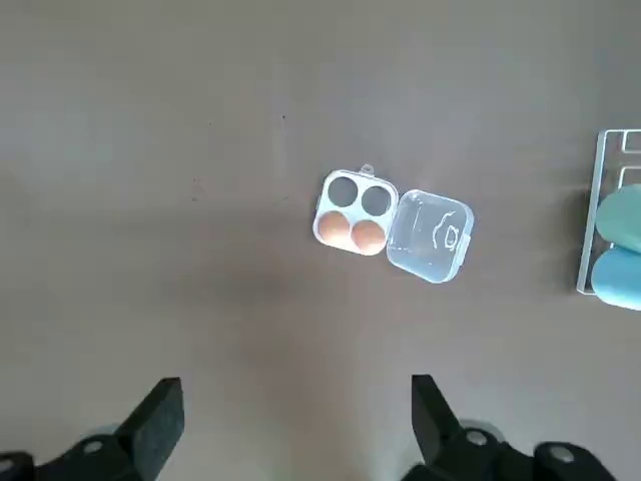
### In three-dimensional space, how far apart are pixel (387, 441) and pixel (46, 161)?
Approximately 0.671 m.

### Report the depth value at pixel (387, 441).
Approximately 0.615 m.

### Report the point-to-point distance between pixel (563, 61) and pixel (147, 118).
Approximately 0.571 m.

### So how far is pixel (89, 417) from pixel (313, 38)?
Approximately 0.681 m.

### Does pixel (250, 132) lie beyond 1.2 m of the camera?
No.

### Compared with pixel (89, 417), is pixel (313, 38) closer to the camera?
Yes.

